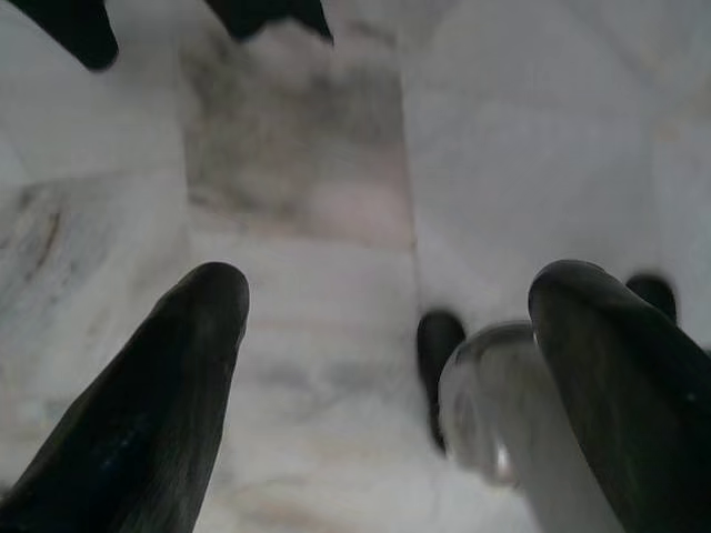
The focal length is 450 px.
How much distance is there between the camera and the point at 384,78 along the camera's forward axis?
60.2 centimetres

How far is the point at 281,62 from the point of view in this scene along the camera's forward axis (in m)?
0.609

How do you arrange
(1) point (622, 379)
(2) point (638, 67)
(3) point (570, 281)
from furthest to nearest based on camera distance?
1. (2) point (638, 67)
2. (3) point (570, 281)
3. (1) point (622, 379)

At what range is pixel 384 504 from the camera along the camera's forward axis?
60.1 centimetres

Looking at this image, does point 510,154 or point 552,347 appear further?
point 510,154

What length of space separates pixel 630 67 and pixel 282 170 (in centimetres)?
48.1

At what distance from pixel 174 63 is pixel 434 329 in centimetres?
50.7

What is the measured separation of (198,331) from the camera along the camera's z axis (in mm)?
73

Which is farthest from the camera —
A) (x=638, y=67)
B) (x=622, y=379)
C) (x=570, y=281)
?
(x=638, y=67)

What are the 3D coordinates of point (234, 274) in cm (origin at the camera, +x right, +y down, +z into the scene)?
(-2.7, 0.2, 10.1)

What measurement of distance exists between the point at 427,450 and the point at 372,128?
43.7 cm

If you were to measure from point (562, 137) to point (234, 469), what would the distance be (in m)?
0.628

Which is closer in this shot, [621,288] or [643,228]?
[621,288]

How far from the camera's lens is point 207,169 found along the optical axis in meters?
0.617

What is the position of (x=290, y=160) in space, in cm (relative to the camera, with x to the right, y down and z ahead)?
(-8.8, -14.2, 61.0)

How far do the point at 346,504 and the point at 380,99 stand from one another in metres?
0.549

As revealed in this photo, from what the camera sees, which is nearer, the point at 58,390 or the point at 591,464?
the point at 591,464

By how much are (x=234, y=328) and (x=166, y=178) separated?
595 mm

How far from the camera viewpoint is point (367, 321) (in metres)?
0.601

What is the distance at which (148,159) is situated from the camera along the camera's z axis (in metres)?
0.622

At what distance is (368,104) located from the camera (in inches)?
23.74

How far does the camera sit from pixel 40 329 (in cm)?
63.1

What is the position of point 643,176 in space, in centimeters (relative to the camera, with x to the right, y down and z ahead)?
(38.2, -11.7, 58.9)
